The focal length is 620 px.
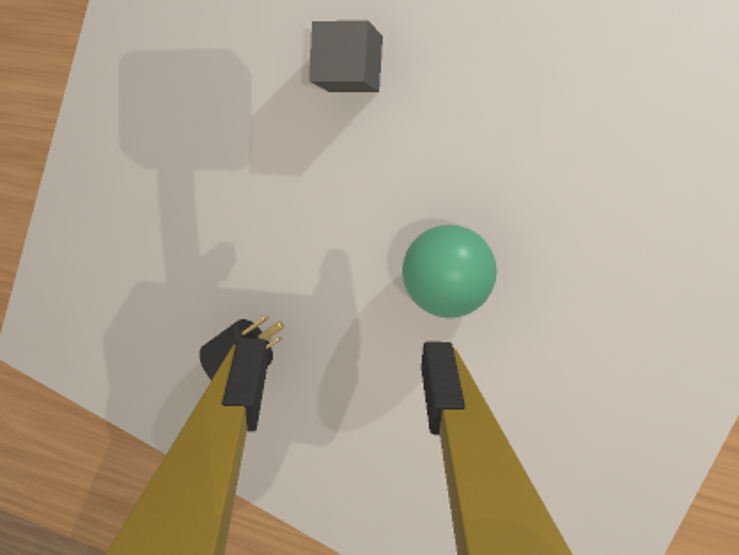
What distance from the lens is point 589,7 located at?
277mm

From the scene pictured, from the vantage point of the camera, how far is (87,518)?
384 millimetres

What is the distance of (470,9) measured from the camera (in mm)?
291

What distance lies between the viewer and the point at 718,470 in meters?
0.283

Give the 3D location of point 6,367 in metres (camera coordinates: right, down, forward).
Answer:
(-0.234, 0.058, 0.391)

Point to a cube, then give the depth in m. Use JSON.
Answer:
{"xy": [346, 55], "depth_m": 0.282}

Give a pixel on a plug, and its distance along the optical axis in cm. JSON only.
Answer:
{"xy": [229, 337], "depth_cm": 31.5}

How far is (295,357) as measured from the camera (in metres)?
0.334

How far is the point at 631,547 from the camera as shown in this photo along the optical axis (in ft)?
0.972

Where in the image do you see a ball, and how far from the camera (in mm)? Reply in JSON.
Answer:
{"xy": [449, 270], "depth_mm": 264}

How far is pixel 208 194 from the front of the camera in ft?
1.111

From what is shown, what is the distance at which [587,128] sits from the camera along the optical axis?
283 millimetres
